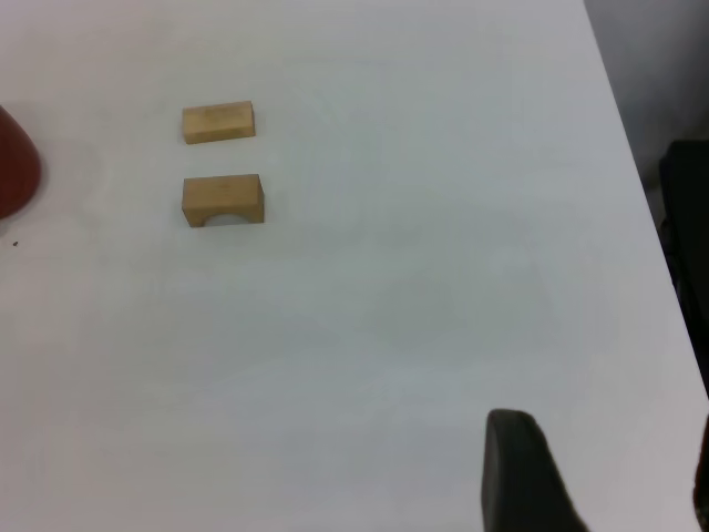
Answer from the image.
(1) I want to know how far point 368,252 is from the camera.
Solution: 53.6 cm.
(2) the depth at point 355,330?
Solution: 50.4 cm.
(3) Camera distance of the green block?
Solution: I don't see the green block anywhere in the frame.
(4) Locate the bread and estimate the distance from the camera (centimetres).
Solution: This photo doesn't show any bread.
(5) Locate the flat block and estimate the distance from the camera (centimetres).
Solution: 218,123, 59.1 cm
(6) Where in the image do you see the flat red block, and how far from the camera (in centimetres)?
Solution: I can't see the flat red block here.
